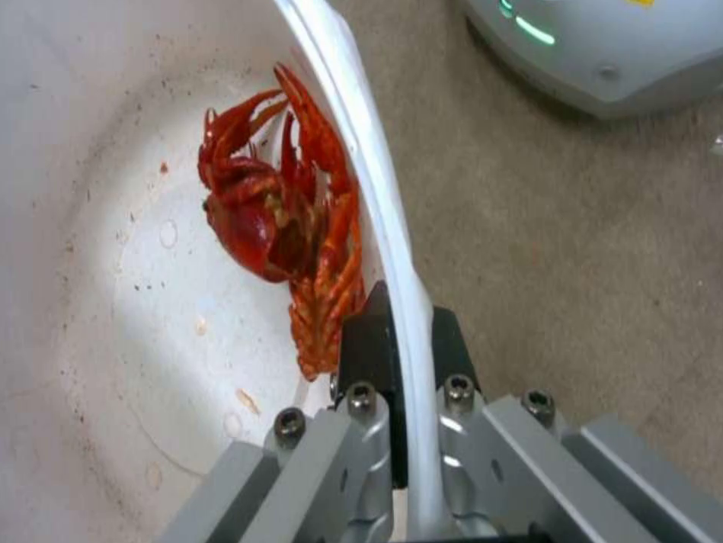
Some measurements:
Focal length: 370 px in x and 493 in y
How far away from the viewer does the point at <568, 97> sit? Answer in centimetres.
about 58.3 cm
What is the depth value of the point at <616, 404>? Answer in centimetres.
about 62.1 cm
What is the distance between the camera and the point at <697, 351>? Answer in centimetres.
about 58.1 cm
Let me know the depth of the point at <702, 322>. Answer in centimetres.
about 57.9 cm
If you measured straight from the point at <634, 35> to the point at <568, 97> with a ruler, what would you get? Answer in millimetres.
about 142 mm
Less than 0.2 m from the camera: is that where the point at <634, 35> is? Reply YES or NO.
NO
